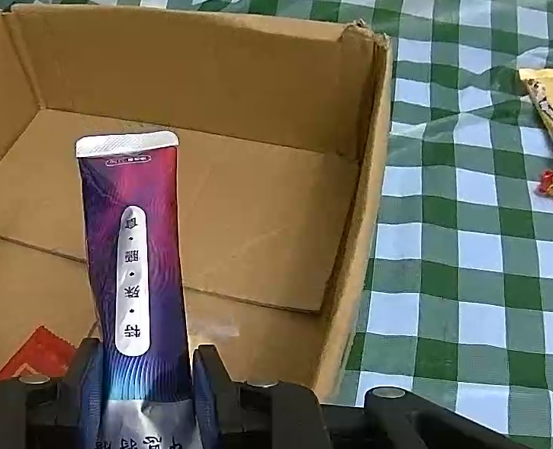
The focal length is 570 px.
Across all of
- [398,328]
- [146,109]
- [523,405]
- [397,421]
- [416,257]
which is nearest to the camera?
[397,421]

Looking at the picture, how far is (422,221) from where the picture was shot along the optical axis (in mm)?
398

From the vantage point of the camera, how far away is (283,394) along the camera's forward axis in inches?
3.83

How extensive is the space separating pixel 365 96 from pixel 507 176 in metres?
0.147

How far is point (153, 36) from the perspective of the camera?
36.3 centimetres

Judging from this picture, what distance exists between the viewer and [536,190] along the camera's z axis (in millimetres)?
411

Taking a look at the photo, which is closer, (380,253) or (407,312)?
(407,312)

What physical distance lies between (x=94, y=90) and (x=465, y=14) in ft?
1.175

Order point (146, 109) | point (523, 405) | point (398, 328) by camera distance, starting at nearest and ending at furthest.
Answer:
1. point (523, 405)
2. point (398, 328)
3. point (146, 109)

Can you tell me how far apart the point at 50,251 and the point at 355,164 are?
0.213 meters

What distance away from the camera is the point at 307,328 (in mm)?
316

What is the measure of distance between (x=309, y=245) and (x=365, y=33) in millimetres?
131

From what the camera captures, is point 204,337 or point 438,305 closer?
point 204,337

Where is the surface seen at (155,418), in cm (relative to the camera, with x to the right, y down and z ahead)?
(-2.6, 4.3, 11.9)

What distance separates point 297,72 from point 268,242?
109mm

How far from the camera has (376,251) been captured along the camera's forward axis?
0.386 meters

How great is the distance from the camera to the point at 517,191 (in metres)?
0.411

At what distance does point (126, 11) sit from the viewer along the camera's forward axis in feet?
1.154

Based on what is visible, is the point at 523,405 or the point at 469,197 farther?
the point at 469,197

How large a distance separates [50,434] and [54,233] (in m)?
0.295

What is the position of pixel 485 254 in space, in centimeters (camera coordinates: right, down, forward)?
(14.6, 2.1, 37.7)

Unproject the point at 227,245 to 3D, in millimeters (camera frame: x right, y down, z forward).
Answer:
(-30, 13, 353)

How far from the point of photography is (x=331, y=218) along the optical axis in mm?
364
